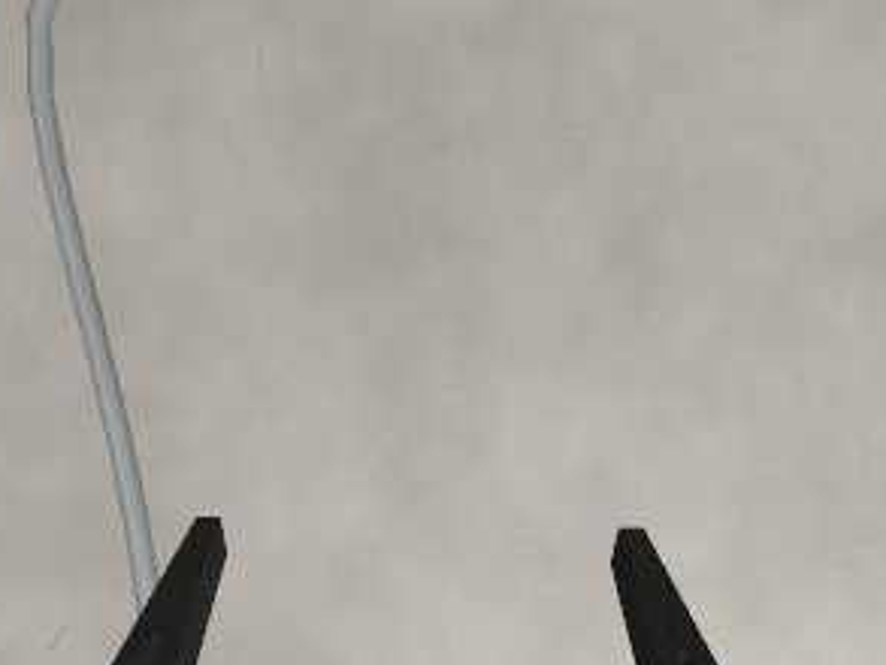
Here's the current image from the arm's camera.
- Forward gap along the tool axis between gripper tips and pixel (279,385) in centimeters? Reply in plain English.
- Roughly 4.8 centimeters ahead of the tips.
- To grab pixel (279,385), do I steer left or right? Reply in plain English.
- That's left.
